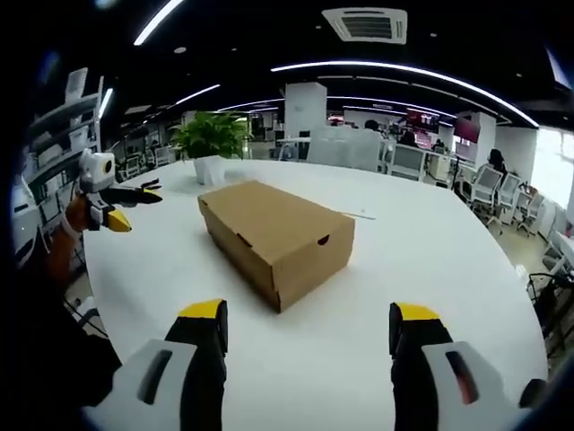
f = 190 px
Going straight from the potted plant seen at (x=211, y=144) to the box seen at (x=275, y=238) covers 62.6cm.
Between the potted plant seen at (x=211, y=144) and pixel (x=453, y=263), the one closer to the camera is pixel (x=453, y=263).
The box seen at (x=275, y=238) has a depth from the camera of 23.4cm.
Of the two, pixel (x=338, y=99) and pixel (x=387, y=81), the farther is pixel (x=338, y=99).
